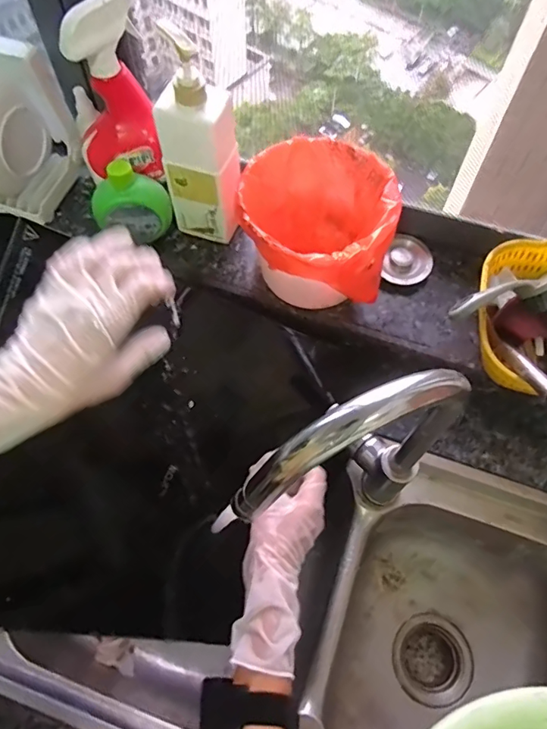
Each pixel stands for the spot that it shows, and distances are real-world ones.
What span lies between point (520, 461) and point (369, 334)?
243 mm

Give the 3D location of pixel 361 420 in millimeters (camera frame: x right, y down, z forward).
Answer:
(53, 34, 298)

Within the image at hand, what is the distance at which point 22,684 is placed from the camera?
19.90 inches

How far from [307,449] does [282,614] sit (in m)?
0.186

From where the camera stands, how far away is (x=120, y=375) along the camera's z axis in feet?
1.240

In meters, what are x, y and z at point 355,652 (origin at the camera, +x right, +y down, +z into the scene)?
(0.110, 0.385, 0.657)

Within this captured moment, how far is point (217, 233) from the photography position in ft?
2.224

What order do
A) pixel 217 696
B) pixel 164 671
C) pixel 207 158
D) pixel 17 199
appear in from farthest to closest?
pixel 17 199
pixel 164 671
pixel 207 158
pixel 217 696

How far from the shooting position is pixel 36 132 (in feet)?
2.241

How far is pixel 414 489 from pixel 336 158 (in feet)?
1.388

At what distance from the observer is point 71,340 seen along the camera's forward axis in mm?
354

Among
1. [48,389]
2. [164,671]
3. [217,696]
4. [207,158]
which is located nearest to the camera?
[48,389]

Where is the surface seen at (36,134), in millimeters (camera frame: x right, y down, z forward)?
(-319, -311, 687)

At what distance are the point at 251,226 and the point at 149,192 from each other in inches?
6.81

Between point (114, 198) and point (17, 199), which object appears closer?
point (114, 198)

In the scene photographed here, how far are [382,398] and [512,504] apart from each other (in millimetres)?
392

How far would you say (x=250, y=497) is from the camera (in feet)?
1.147

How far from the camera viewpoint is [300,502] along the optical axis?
48.9 centimetres

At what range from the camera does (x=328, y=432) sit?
299mm

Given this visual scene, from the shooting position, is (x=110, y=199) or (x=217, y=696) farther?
(x=110, y=199)

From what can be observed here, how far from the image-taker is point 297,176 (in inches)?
25.15

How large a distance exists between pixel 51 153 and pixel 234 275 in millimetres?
334

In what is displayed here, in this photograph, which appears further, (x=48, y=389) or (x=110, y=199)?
(x=110, y=199)
